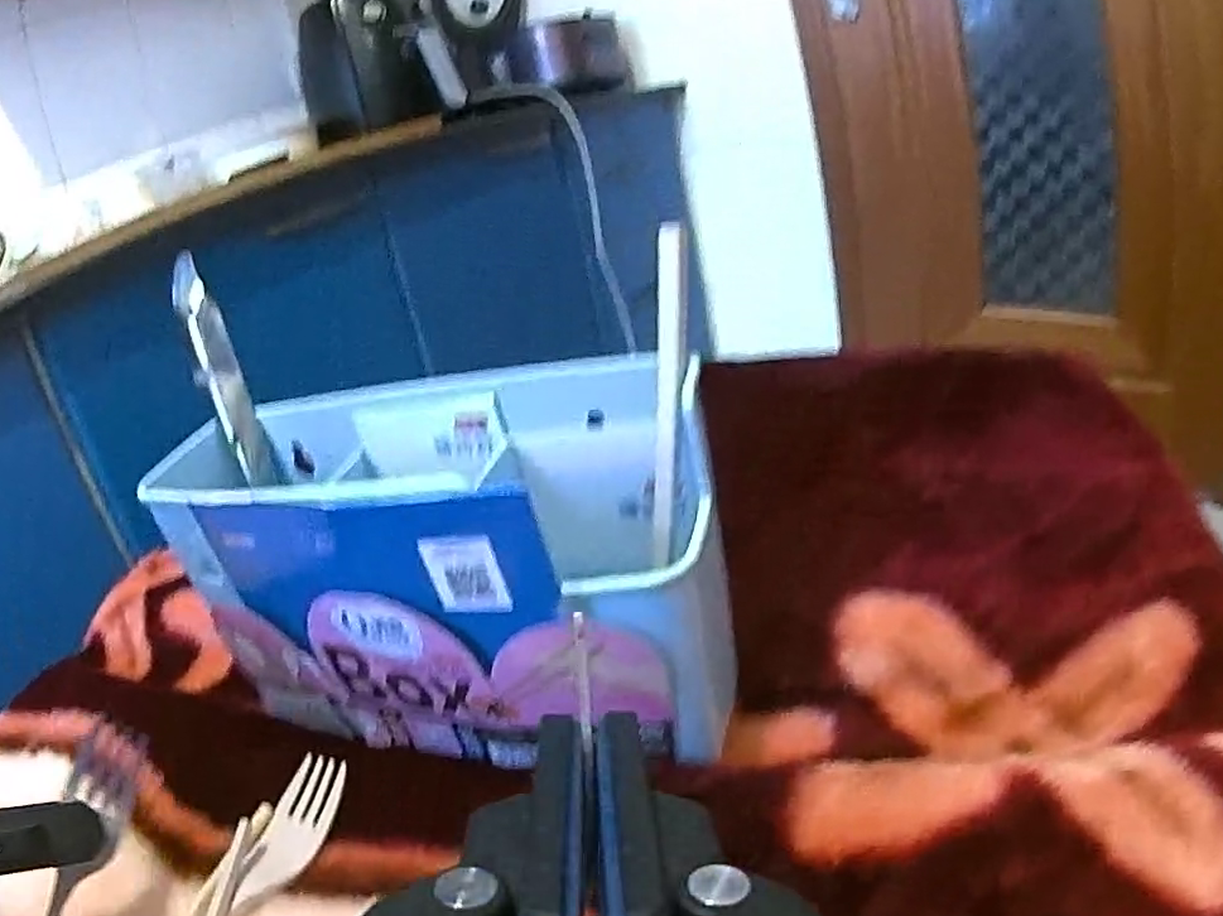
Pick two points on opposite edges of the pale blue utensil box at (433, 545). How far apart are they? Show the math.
Actual size ≈ 12.4 cm
Endpoints: (415, 383), (456, 753)
Apparent size = sqrt((456 - 415)^2 + (753 - 383)^2) = 372 px
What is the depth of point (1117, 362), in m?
1.11
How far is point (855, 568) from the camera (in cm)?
28.8
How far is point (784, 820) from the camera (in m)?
0.20
